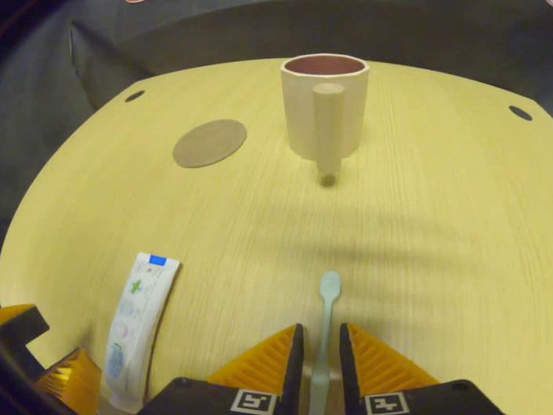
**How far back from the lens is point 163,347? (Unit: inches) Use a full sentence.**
Point 163,347 is at a depth of 6.0 inches.

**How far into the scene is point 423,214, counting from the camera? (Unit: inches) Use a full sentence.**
Point 423,214 lies at roughly 7.3 inches from the camera.

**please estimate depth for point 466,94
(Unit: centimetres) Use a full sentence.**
The depth of point 466,94 is 32.9 centimetres.

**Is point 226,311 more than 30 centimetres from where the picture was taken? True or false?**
false

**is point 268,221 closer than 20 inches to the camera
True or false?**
true

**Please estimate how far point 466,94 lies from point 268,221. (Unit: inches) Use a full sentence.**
The estimated distance from point 268,221 to point 466,94 is 17.0 inches.

